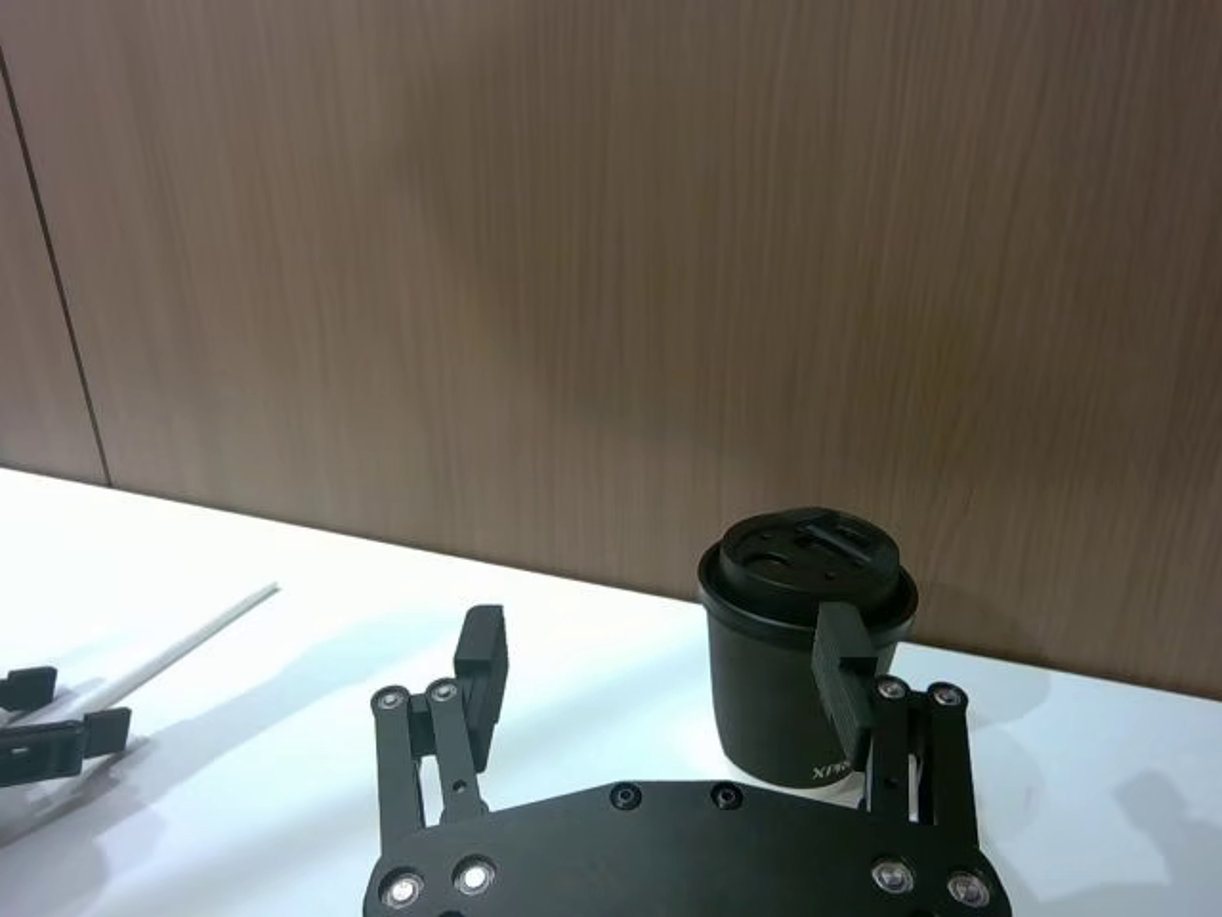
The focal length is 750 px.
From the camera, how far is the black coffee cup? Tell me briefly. 28.9 cm.
